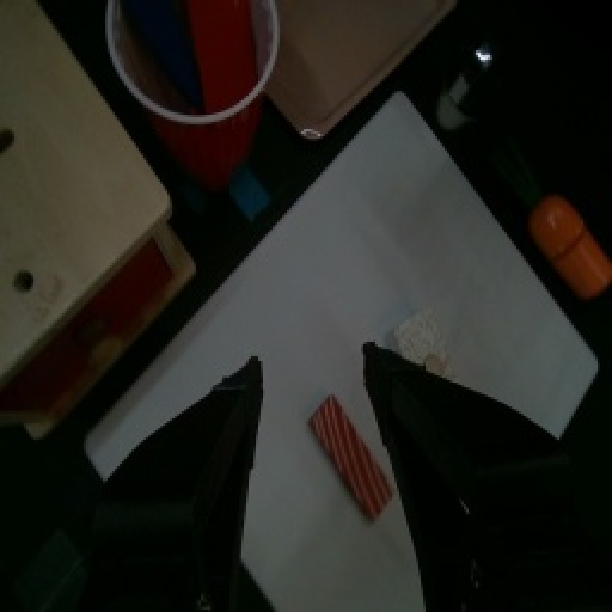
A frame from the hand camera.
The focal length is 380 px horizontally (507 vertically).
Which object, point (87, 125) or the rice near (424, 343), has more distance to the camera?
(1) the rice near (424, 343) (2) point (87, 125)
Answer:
1
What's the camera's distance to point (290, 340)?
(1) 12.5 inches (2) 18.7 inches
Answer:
1
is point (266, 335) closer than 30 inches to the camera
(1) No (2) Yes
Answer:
2
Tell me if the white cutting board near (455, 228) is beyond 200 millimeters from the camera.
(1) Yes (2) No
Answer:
1
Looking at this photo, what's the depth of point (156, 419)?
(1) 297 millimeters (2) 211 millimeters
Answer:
1
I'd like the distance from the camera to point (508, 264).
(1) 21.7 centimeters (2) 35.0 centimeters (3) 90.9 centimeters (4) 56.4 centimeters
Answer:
2
